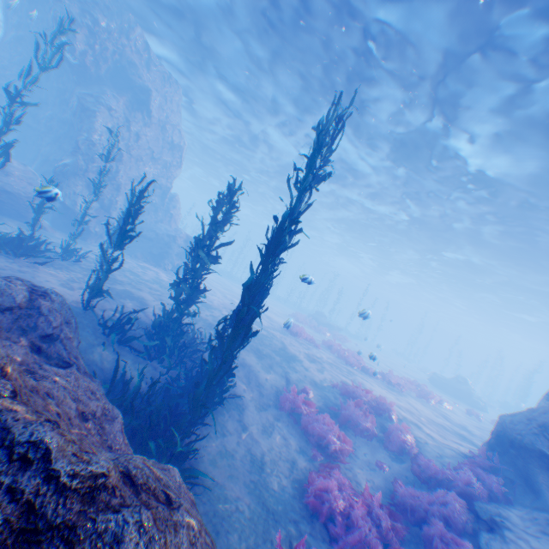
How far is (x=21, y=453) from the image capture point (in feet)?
6.68

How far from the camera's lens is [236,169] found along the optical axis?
3284 centimetres

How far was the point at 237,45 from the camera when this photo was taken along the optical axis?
13859mm

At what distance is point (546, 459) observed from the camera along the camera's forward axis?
7457 millimetres

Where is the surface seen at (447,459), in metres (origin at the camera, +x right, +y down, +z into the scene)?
(5.79, 6.19, 9.20)

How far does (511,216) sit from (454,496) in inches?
668

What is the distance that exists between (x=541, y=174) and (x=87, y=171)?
22.9m

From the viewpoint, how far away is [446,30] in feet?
29.7

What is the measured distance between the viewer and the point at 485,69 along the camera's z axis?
31.8 ft

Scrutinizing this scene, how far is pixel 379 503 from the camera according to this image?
694 cm

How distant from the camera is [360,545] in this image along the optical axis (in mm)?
5594

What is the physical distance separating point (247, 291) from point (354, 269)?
6078 cm

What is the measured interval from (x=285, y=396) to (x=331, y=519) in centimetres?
378

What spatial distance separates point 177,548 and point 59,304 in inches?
186

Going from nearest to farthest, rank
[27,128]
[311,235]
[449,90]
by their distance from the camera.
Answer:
[449,90] → [27,128] → [311,235]

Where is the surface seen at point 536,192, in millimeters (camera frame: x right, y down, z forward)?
(13545, -4234, 14188)

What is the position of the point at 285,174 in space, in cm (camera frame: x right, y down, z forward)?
(107, -998, 2741)

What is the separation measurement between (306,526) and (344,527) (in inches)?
32.7

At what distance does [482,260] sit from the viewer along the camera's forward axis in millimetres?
25500

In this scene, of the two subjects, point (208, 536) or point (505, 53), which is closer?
point (208, 536)

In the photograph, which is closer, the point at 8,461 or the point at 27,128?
the point at 8,461

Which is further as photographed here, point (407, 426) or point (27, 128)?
point (27, 128)

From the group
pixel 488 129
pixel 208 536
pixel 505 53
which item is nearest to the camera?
pixel 208 536
